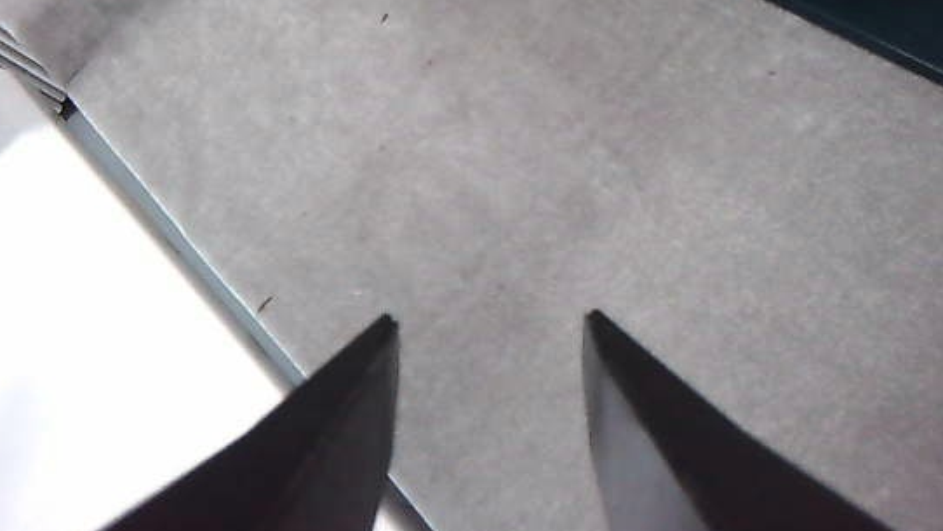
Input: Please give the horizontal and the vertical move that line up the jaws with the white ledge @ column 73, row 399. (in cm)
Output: The offset is 20.4 centimeters to the left and 18.2 centimeters down.
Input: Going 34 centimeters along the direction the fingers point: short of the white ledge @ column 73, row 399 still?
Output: nope
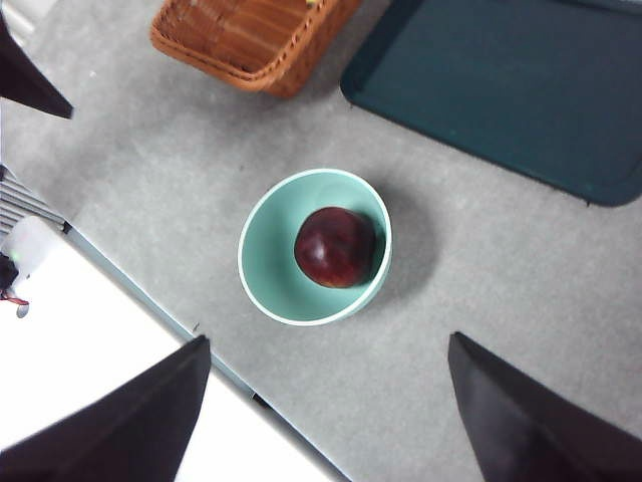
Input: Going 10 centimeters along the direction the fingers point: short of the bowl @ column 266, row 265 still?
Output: yep
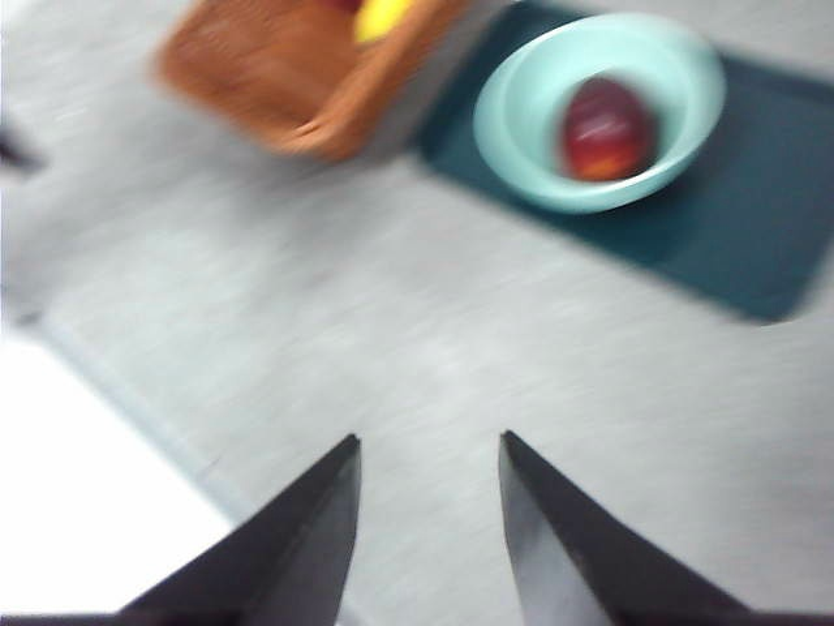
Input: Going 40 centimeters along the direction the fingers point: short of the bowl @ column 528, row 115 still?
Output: nope
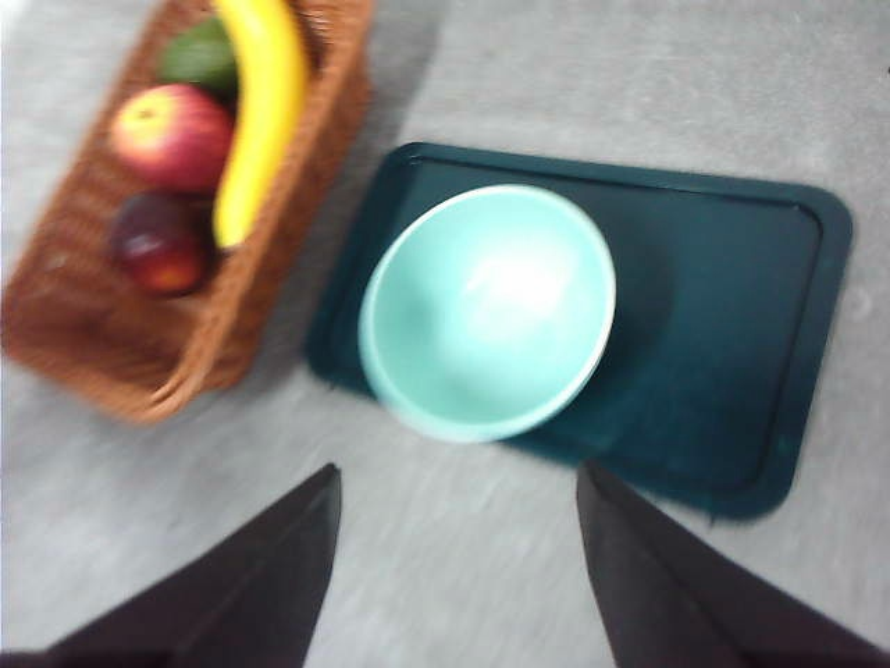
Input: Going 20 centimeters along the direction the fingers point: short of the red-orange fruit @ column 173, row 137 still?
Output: yep
